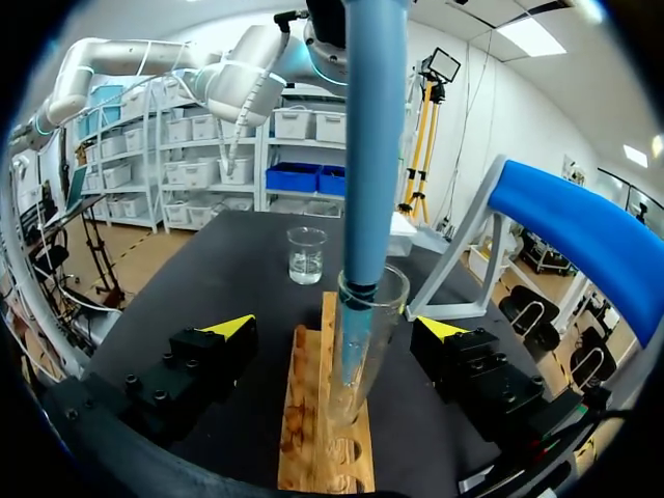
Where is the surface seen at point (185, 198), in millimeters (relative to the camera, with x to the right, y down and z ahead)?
(-1606, -468, 1893)

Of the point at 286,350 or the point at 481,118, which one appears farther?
the point at 481,118

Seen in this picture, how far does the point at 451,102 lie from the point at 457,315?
2474 mm

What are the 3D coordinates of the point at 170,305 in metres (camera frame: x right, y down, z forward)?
(-0.268, 0.102, 0.269)

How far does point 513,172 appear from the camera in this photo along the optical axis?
190 millimetres

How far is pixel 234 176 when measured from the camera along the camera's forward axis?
1713 mm

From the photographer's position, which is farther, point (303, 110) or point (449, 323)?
point (303, 110)

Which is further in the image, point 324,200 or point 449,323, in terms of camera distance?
point 324,200

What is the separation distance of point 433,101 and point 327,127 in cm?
97.8

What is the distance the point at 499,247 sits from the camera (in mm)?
262

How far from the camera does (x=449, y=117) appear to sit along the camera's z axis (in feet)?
6.173

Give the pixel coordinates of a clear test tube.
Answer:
(365, 349)

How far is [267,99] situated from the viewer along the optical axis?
23.9 centimetres

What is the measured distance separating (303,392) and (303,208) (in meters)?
1.943

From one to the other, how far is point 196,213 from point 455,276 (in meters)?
2.099

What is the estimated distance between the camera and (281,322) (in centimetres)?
29.2

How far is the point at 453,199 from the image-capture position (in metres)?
2.322

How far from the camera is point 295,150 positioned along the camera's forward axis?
208.3 cm
